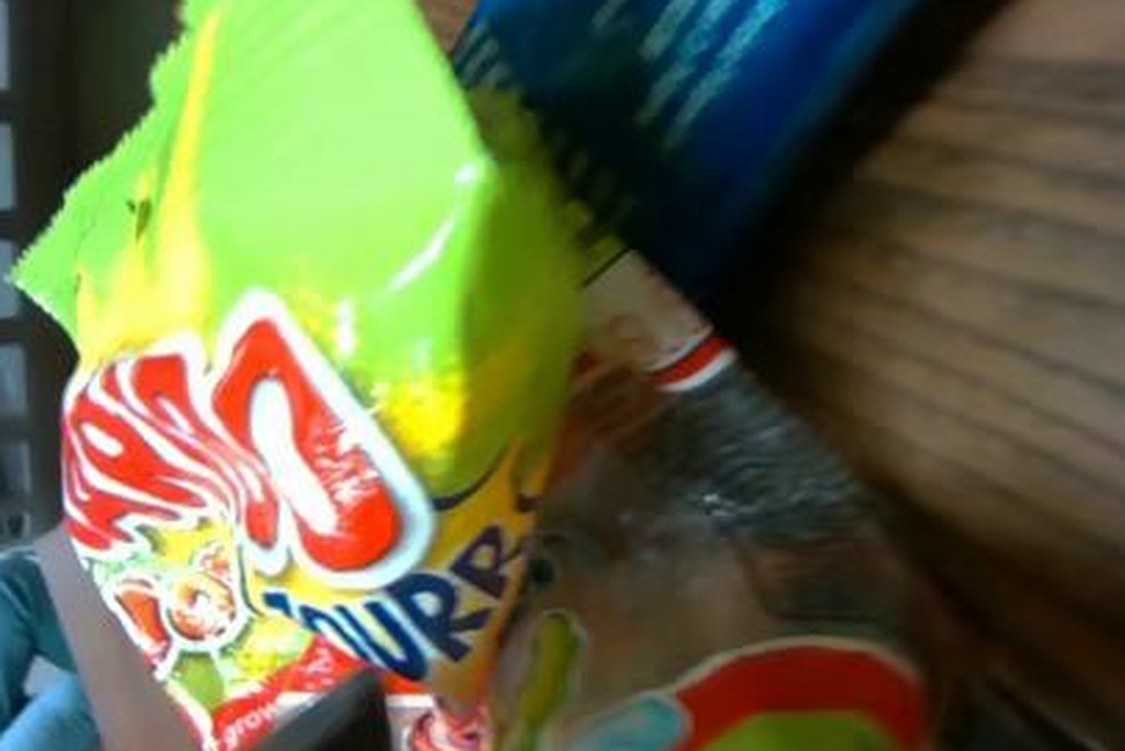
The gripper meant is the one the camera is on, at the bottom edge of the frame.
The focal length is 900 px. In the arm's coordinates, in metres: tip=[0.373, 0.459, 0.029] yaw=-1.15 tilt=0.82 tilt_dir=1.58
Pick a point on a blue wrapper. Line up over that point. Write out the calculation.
Blue wrapper: pixel (685, 15)
Where the gripper would land: (666, 719)
Offset right in the image ≈ 0.003 m
Offset up in the image ≈ 0.070 m
Image right, in the arm's axes = (cos(yaw), sin(yaw)) = (cos(-1.15), sin(-1.15)) = (0.408, -0.913)
Image up, in the arm's axes = (-sin(yaw), cos(yaw)) = (0.913, 0.408)
Move = offset right * image right + offset up * image up = 0.003 * (0.408, -0.913) + 0.070 * (0.913, 0.408) = (0.065, 0.026) m
New position = tip + move = (0.373, 0.459) + (0.065, 0.026) = (0.438, 0.485) m
Distance to move = sqrt(0.065^2 + 0.026^2) = 0.070 m
Lined up to begin with (within 0.02 m)? 0.070 >= 0.02, so no
